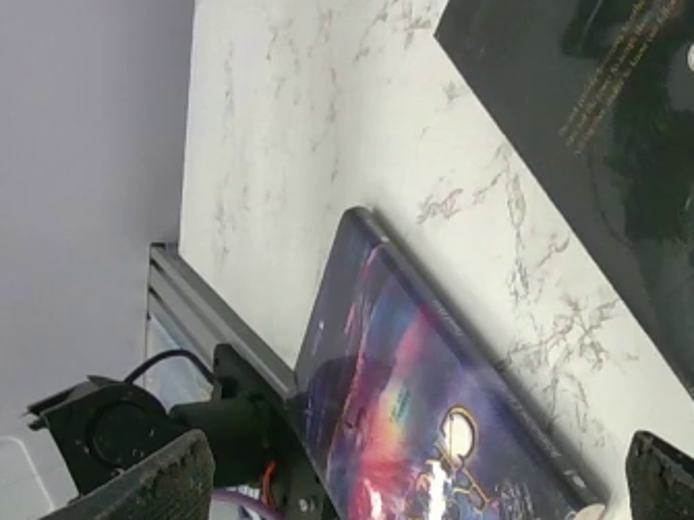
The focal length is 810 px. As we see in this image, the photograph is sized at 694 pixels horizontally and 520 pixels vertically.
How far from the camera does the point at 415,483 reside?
0.39m

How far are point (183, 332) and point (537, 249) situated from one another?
1.563 ft

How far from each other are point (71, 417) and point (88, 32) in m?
0.39

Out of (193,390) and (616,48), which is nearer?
(616,48)

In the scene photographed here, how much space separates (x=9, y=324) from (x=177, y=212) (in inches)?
7.46

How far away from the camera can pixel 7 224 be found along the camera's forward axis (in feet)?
2.51

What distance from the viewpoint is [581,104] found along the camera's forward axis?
0.27 m

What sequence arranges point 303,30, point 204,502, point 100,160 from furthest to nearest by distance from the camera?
point 100,160 → point 303,30 → point 204,502

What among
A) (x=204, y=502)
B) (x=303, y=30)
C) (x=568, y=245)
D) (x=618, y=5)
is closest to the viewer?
(x=204, y=502)

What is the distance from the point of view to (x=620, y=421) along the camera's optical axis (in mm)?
299

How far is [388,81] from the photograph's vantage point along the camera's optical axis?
1.445 ft

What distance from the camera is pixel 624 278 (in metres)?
0.25

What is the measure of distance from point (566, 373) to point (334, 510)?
0.754 ft

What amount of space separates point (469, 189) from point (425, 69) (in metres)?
0.07

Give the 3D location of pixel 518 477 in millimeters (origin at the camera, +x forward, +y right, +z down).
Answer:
(321, 70, 89)

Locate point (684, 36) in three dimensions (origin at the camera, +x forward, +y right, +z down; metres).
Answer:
(0.234, 0.099, -0.065)

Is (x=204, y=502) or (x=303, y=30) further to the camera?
(x=303, y=30)

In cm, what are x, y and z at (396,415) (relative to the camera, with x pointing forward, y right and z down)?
(40.0, 2.5, 7.8)

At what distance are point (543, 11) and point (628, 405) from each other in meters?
0.15

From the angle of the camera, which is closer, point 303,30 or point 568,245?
point 568,245

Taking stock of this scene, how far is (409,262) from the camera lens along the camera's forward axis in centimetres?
41.5

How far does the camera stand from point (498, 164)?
362 millimetres

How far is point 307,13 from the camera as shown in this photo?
522 mm
